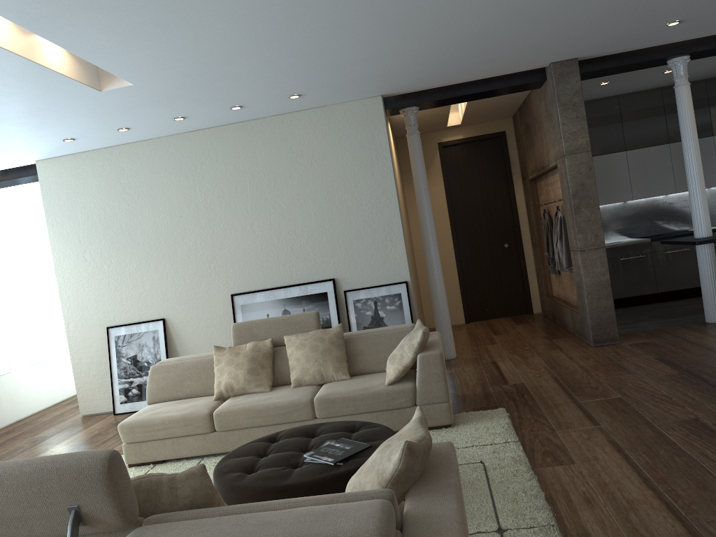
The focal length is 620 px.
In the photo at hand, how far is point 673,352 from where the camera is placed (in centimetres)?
574

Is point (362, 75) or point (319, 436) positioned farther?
point (362, 75)

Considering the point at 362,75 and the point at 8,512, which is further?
the point at 362,75

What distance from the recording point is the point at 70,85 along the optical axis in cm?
473

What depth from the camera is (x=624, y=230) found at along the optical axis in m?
9.35

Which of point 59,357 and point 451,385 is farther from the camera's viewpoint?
point 59,357

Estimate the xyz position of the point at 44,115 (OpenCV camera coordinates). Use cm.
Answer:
(-273, -133, 541)

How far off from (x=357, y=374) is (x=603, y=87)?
555cm

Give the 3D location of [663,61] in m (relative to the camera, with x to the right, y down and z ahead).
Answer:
(3.33, -2.25, 6.76)

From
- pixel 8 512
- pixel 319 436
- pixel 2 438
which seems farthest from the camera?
pixel 2 438

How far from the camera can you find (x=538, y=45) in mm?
5687

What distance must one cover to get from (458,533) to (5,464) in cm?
138

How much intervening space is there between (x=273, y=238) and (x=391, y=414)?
2.93 metres

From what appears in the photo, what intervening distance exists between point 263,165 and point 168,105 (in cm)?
136

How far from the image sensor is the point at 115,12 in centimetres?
359

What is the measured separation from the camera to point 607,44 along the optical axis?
605 cm

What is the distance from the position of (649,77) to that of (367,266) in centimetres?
460

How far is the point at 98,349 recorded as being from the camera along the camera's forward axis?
7132 mm

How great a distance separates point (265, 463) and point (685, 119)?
5.89 metres

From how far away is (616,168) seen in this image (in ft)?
29.4

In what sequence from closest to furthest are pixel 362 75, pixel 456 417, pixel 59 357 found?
1. pixel 456 417
2. pixel 362 75
3. pixel 59 357

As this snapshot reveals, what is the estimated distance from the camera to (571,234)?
6.69 meters

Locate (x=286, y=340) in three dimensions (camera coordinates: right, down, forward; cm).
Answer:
(-60, 60, 522)
